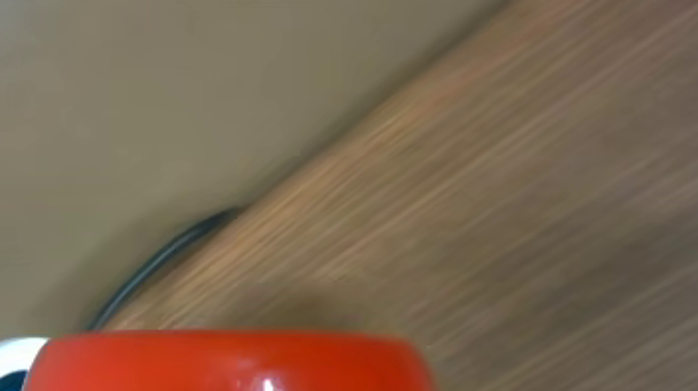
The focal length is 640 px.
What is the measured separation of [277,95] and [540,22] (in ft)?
0.352

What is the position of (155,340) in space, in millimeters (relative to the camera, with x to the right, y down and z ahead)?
(-24, 18, 75)

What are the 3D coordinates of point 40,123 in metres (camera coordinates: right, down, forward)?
(-0.085, -0.020, 0.168)

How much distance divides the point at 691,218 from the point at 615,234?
0.82 inches

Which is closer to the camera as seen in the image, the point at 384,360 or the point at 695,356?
the point at 384,360

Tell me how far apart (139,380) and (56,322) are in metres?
0.183

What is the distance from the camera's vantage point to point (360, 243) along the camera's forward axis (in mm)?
239

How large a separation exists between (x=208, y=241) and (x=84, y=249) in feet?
0.176

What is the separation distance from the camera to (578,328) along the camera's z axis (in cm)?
20.8

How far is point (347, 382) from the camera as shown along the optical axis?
7.6 centimetres

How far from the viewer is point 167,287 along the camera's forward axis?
0.249 meters

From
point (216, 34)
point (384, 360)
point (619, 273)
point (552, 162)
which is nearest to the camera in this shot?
point (384, 360)

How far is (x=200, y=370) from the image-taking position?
0.236 ft

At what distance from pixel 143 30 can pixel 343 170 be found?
10.6 cm

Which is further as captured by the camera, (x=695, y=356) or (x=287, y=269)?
(x=287, y=269)

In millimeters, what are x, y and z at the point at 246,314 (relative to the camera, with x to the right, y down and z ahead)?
(-39, 45, 237)

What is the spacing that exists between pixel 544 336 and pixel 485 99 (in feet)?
0.299

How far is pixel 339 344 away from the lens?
0.261 ft

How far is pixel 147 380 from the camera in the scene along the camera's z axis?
7.1 centimetres

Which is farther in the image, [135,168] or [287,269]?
[287,269]

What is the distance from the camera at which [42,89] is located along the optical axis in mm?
161

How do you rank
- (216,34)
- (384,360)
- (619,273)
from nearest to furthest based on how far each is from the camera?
(384,360) → (216,34) → (619,273)

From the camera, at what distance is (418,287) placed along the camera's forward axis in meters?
0.226
